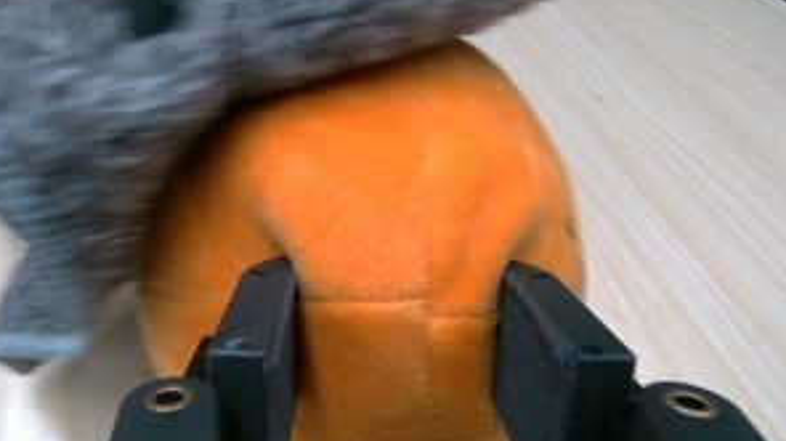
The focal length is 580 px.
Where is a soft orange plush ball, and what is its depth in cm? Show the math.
Position in the image: (381, 174)
Edges: (226, 118), (491, 383)
Apparent span = sqrt((491 - 226)^2 + (383 - 118)^2) = 375 px
True span ≈ 6.3 cm
Depth = focal length * true span / apparent span = 580 * 6.3 / 375 = 9.7 cm
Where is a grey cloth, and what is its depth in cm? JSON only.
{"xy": [120, 102], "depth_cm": 10.1}
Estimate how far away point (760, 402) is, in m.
0.221
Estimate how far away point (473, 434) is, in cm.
9.6
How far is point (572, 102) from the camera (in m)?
0.348
